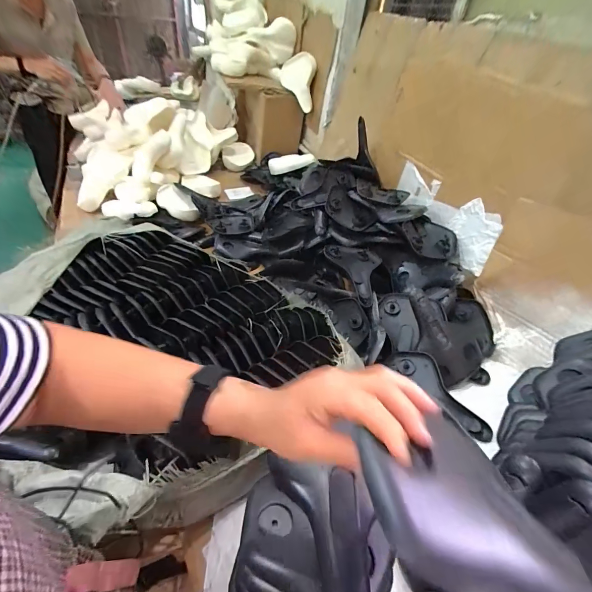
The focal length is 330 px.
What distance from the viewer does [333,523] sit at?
1.151ft

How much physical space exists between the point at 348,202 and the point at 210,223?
1.661 feet

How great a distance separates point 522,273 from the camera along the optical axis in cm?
82.3

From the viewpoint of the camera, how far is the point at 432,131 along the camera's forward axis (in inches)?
44.87

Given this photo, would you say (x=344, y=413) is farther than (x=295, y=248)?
No

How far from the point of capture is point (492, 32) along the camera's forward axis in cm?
89.7

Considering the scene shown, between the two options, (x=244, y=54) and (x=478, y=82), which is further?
(x=244, y=54)

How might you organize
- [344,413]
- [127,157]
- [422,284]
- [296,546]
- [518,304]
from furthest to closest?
[127,157]
[422,284]
[518,304]
[296,546]
[344,413]

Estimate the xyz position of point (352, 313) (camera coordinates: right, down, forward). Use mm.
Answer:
(160, 49, 920)

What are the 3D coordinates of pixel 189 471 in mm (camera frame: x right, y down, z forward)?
(-164, 271, 503)

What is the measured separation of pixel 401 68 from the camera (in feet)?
3.92

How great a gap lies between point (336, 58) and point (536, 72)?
104.9 centimetres

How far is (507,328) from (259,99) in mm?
1619

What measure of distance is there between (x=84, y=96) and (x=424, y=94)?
202.4 cm

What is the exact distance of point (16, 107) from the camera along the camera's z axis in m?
1.73

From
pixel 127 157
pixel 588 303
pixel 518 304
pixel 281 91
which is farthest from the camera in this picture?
pixel 281 91

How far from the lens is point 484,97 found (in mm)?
925

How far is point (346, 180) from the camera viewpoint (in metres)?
1.16

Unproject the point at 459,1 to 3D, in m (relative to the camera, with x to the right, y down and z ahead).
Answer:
(0.505, -0.909, 1.007)

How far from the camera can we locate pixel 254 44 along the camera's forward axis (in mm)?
1948

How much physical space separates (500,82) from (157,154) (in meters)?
1.32

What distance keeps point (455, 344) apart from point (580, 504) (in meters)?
0.44

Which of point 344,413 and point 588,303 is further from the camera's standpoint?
point 588,303
